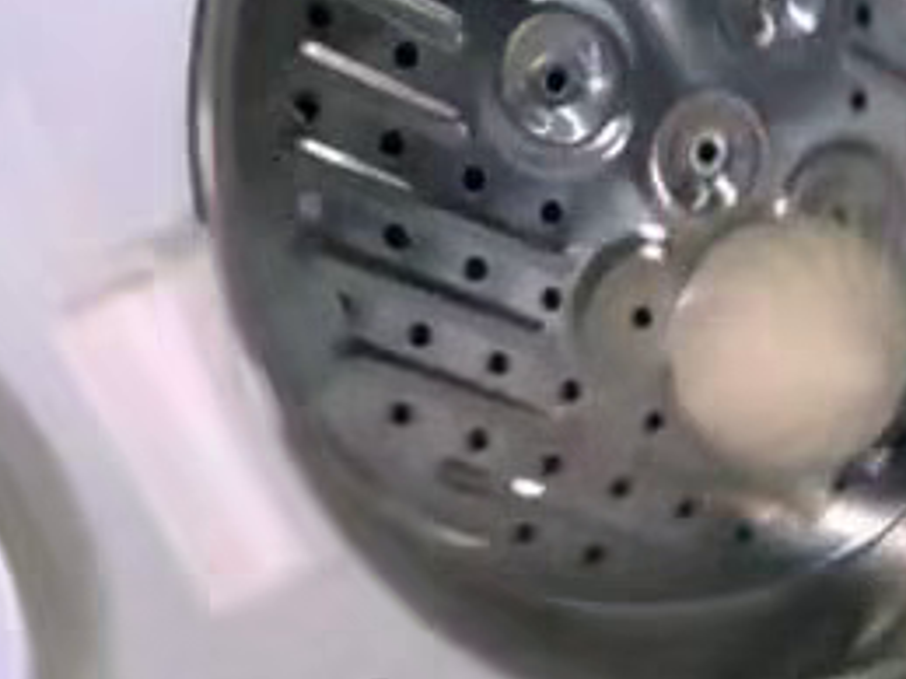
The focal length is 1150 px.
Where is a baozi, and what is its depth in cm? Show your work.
Location: (792, 334)
Edge pixels: (679, 290), (898, 400)
Apparent size = sqrt((898 - 679)**2 + (400 - 290)**2) = 245 px
Physical size ~ 7.5 cm
Distance from the camera = focal length * physical size / apparent size = 1150 * 7.5 / 245 = 35.2 cm
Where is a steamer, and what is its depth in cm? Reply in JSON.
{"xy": [480, 5], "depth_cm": 32.2}
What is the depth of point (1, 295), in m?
0.416
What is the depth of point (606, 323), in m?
0.348
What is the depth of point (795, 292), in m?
0.339
